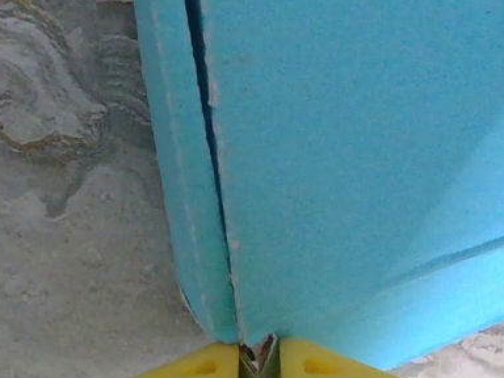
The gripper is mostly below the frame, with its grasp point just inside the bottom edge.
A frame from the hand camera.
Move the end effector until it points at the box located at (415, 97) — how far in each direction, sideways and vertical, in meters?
right 0.029 m; up 0.044 m
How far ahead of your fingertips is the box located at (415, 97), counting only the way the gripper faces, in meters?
approximately 0.024 m
